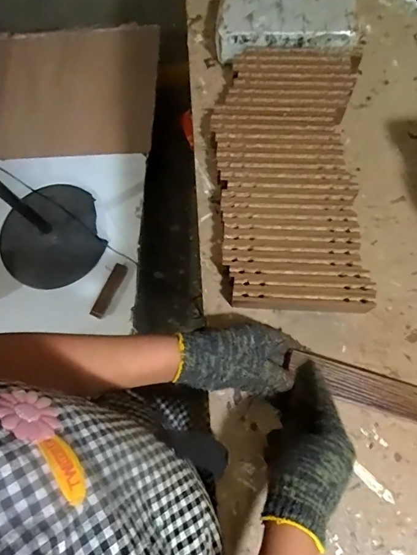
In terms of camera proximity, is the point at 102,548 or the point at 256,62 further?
the point at 256,62

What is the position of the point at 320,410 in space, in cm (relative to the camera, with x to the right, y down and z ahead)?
(11.3, 13.4, 39.9)

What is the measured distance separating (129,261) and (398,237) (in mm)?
873

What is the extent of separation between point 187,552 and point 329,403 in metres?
0.193

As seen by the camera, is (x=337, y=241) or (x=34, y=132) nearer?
(x=337, y=241)

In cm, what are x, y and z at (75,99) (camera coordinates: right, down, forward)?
(-49.9, -66.9, 152.0)

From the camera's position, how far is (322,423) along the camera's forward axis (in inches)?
15.12

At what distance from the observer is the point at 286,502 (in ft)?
1.117

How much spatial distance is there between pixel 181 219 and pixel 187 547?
116.1 cm

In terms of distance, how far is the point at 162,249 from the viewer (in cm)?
139.1

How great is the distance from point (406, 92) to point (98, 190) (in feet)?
3.251

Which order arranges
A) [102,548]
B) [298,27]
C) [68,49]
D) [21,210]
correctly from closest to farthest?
1. [102,548]
2. [298,27]
3. [21,210]
4. [68,49]

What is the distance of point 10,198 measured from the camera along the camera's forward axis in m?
1.269

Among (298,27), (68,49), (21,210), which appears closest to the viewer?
(298,27)

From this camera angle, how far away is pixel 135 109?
149.3cm

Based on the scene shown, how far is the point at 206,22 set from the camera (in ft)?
2.161

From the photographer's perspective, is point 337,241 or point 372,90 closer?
point 337,241

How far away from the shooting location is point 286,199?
523 millimetres

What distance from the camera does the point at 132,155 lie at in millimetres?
1342

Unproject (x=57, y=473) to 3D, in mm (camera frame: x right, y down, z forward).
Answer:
(-83, 108, 218)

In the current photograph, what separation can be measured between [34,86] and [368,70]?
1311 millimetres

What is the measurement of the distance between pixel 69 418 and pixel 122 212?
1.111 metres

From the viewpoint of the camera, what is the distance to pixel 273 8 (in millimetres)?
580
